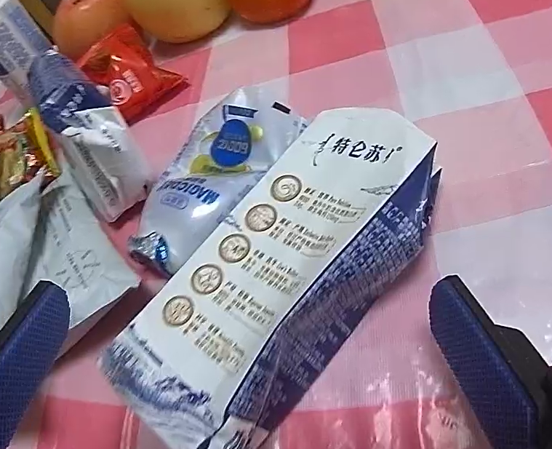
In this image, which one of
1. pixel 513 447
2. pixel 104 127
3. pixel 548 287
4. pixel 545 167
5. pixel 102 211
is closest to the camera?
pixel 513 447

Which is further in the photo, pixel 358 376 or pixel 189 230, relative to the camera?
pixel 189 230

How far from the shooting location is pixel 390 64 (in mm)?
209

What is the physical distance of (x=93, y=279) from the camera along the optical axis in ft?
0.579

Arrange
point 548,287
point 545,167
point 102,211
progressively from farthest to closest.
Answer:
point 102,211
point 545,167
point 548,287

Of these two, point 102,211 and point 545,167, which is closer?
point 545,167

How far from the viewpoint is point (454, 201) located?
0.156 metres

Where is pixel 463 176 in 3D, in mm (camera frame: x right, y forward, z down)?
(72, 160, -17)

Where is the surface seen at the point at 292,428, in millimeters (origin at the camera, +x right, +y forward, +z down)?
(6, 135, 66)

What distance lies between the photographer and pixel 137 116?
0.879ft

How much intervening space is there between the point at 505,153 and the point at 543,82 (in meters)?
0.045

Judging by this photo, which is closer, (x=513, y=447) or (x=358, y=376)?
(x=513, y=447)

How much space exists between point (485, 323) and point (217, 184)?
11.6 cm

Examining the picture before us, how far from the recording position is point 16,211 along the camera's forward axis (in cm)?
19.3

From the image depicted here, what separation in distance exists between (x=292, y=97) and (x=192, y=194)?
0.272 feet

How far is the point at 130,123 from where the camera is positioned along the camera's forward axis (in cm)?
26.7

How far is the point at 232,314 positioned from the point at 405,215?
0.061m

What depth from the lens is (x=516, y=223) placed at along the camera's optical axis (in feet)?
0.465

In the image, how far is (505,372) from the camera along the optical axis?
7.7cm

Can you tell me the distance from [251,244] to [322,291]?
3.5 centimetres

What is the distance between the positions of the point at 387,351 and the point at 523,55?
0.148 metres

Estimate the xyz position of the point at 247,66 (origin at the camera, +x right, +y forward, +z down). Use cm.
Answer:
(-1.6, 25.3, -9.3)

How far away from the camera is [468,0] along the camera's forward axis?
0.696ft
